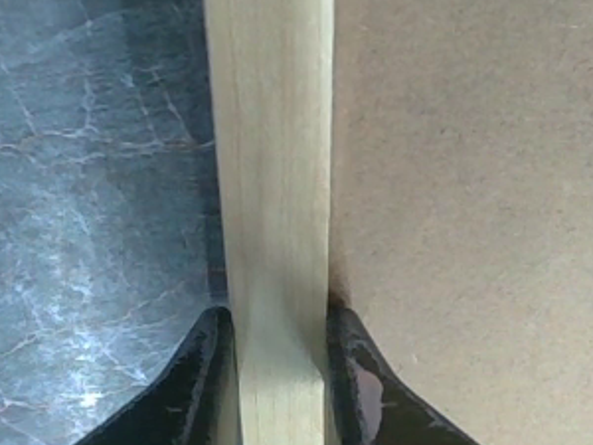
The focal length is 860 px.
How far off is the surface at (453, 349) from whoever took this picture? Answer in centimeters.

Roughly 16.3 cm.

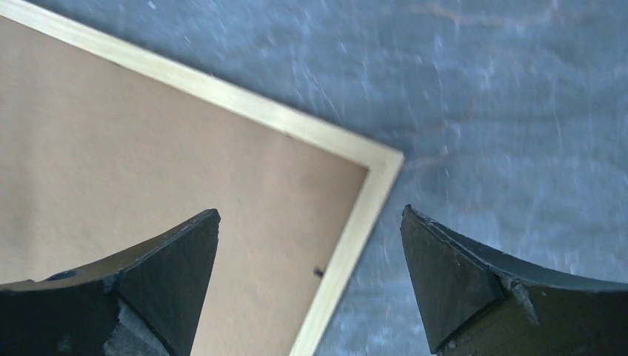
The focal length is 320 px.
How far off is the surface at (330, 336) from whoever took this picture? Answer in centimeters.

Roughly 24.1 cm.

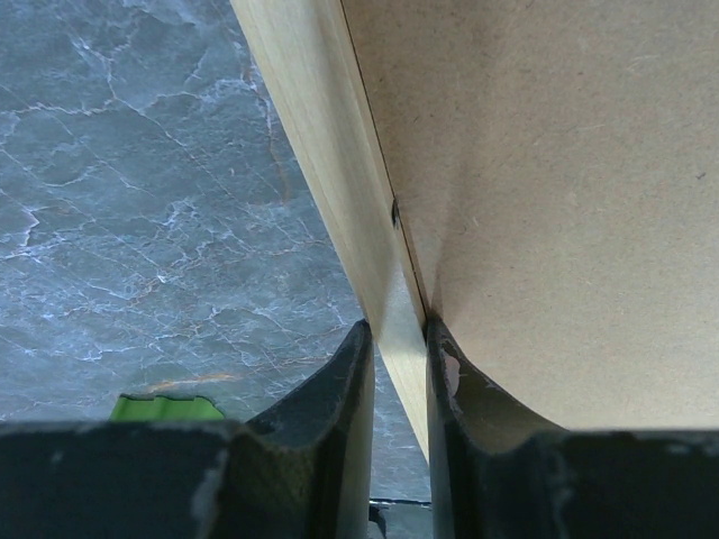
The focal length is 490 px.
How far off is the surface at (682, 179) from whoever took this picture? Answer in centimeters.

Roughly 10.2 cm.

